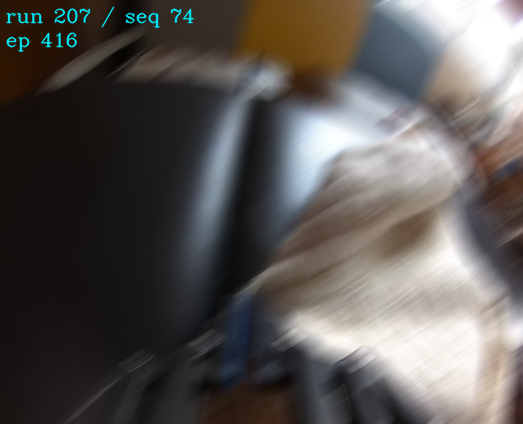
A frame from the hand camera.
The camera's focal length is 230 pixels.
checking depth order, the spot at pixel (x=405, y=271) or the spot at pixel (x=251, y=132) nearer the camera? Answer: the spot at pixel (x=405, y=271)
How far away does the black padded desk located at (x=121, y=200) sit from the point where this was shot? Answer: 0.150 m
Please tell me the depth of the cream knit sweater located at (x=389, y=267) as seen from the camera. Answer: 0.145 m
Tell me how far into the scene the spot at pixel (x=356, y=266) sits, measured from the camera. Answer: 0.138 m
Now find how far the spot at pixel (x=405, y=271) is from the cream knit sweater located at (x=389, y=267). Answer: 0.017 m
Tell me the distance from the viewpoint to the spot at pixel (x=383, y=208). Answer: 0.138 m
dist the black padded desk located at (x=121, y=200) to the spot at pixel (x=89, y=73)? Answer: 0.537 m
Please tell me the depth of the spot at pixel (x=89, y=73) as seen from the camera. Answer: 0.371 m
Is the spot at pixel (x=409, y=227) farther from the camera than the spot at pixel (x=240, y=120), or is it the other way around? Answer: the spot at pixel (x=240, y=120)
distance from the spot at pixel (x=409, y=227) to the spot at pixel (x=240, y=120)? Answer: 0.199 m
